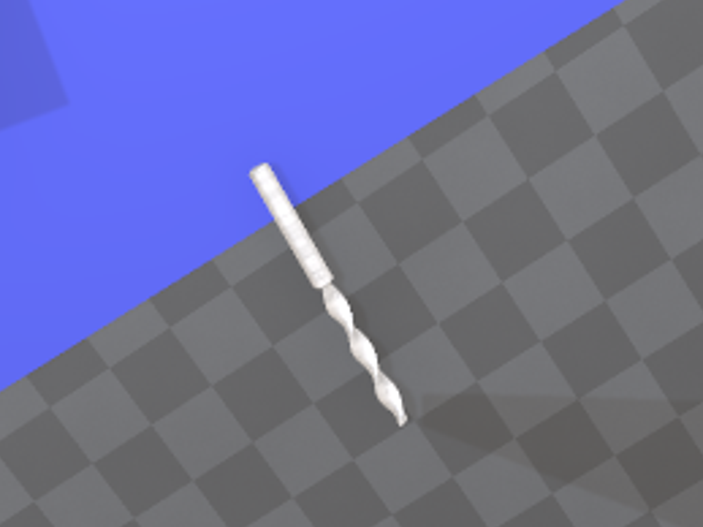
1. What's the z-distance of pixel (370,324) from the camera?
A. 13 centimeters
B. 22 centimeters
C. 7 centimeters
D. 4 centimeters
B. 22 centimeters
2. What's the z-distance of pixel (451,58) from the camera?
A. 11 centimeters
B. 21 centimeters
B. 21 centimeters
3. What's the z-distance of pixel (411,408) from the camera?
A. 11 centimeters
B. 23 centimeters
B. 23 centimeters
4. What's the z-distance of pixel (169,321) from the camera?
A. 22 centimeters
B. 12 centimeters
A. 22 centimeters
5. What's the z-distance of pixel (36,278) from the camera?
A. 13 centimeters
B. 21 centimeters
B. 21 centimeters
